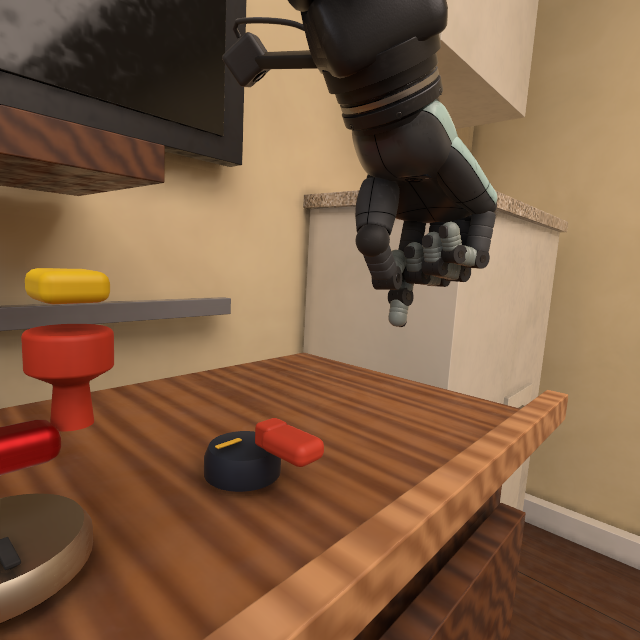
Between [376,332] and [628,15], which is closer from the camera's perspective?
[376,332]

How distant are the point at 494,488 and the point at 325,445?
0.19m

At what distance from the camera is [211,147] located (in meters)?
0.94

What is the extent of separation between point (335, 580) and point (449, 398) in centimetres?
51.0

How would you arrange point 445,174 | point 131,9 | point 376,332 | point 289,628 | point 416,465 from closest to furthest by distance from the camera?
point 289,628
point 445,174
point 416,465
point 131,9
point 376,332

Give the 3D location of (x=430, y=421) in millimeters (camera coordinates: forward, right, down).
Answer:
(595, 156, 143)

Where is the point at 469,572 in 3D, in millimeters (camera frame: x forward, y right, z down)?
(469, 166, 281)

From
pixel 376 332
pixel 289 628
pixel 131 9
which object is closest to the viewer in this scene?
pixel 289 628

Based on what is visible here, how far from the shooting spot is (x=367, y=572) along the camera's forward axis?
0.25 meters

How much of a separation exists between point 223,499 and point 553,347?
1.93 metres

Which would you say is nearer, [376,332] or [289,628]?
[289,628]

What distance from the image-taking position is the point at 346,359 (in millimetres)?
1252

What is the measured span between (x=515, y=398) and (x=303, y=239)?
893mm

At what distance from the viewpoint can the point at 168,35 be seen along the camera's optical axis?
0.83m

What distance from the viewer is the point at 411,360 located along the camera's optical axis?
43.55 inches

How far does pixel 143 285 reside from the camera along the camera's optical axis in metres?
0.96

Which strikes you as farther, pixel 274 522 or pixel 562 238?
pixel 562 238

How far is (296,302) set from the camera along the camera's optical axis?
1.33m

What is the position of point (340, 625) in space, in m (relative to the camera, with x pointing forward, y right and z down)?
(0.232, 0.011, 0.168)

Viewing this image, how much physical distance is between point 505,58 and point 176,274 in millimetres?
1278

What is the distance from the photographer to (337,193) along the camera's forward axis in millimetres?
1205

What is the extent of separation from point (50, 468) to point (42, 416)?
155mm

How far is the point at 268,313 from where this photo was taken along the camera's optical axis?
1.25 meters
